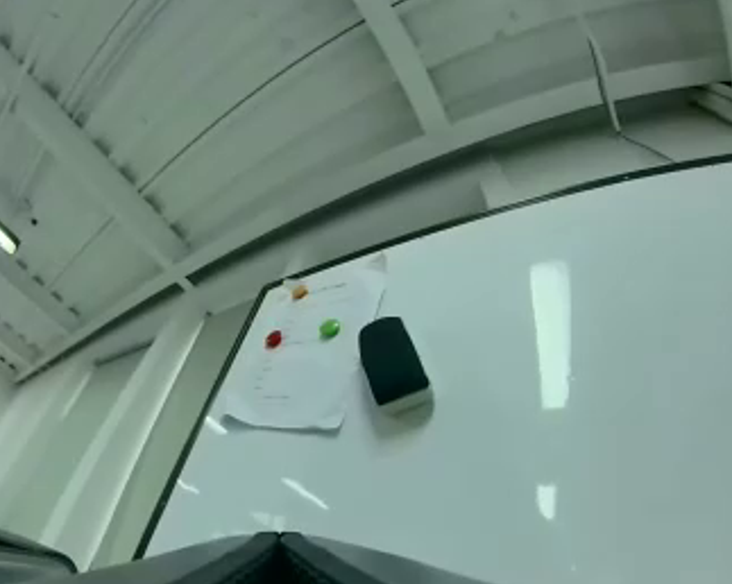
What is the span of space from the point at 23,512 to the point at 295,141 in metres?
3.245

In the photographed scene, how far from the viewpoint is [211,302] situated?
200.3 centimetres

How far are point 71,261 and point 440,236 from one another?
313.0 centimetres

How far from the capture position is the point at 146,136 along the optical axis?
1.638 meters

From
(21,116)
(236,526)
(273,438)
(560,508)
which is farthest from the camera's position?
(21,116)

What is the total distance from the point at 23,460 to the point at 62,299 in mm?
1673

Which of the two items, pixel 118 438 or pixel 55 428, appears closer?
pixel 118 438

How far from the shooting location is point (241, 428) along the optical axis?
386mm

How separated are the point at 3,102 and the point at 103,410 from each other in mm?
2225

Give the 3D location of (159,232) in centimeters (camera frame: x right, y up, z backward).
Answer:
(-129.3, 43.6, -194.4)

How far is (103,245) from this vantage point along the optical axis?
7.008 ft

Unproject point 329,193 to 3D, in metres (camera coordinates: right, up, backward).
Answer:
(-0.159, 0.467, -1.614)

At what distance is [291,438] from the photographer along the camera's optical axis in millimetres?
343

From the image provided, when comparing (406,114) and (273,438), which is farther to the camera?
(406,114)

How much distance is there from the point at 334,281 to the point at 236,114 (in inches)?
57.28

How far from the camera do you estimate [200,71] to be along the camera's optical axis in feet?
4.689

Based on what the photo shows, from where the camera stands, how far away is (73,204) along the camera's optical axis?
190.7 centimetres

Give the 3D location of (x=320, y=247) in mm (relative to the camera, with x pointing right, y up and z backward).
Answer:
(-215, 219, -1674)

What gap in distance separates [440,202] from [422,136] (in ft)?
0.904

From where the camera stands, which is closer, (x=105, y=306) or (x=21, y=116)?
(x=21, y=116)

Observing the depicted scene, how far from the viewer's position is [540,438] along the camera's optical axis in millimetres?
243

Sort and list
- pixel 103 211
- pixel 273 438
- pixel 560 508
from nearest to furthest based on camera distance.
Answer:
pixel 560 508, pixel 273 438, pixel 103 211

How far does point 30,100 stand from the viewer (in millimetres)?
1289
